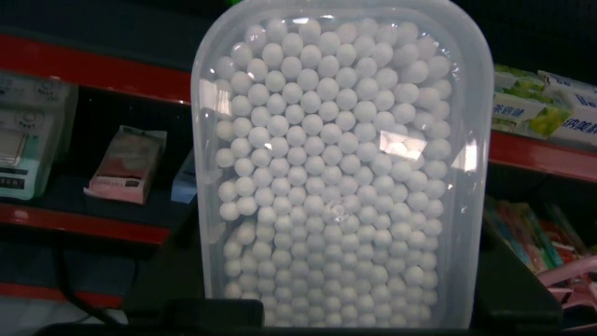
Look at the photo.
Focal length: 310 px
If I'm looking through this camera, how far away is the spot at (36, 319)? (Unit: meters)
0.896 m.
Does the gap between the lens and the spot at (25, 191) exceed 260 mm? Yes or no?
Yes.
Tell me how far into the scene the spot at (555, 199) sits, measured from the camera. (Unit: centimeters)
90.8 cm.
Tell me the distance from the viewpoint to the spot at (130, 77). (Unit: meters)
0.363 m.
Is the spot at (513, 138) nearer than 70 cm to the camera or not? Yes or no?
Yes.
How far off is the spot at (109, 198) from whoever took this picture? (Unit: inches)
26.5 in.
